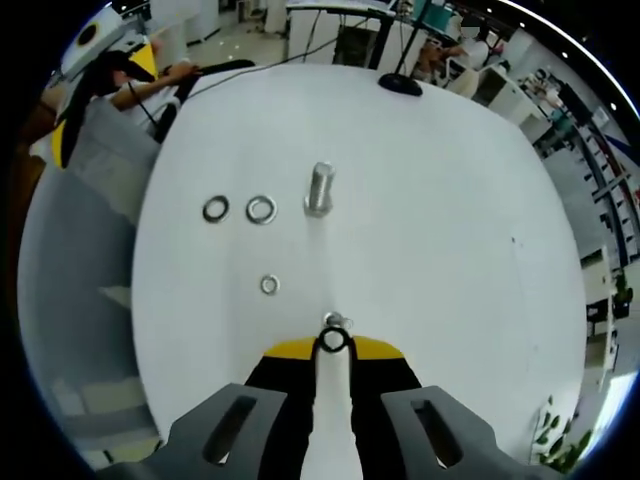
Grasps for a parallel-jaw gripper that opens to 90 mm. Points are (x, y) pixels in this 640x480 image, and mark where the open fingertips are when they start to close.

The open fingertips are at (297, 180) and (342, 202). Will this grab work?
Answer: Yes

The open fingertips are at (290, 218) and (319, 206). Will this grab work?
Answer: No

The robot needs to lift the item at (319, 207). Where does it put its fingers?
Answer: [[292, 186], [347, 192]]

